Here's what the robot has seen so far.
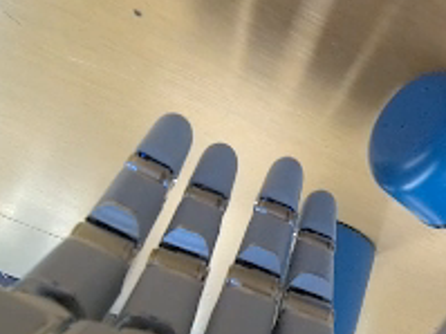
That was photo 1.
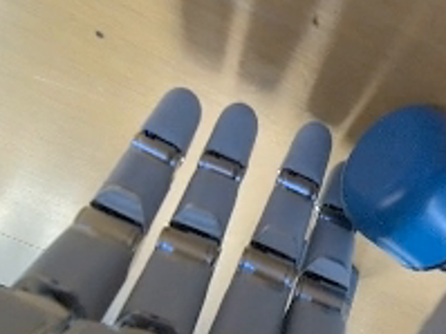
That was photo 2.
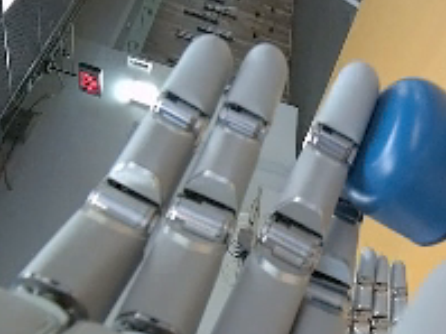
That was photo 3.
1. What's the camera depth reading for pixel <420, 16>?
40.6 inches.
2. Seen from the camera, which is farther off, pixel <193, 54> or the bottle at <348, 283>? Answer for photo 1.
The bottle at <348, 283>.
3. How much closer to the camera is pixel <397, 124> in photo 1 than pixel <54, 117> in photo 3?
228.5 inches.
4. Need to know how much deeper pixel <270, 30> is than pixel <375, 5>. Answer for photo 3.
215.8 inches.
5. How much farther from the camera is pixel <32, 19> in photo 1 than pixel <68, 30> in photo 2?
1.7 inches.
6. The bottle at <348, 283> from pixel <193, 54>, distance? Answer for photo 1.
6.3 inches.
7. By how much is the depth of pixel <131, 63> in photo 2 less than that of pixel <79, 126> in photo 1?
5.3 inches.
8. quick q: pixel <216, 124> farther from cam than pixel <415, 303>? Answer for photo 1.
No.
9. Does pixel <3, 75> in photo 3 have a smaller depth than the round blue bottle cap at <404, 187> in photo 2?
No.
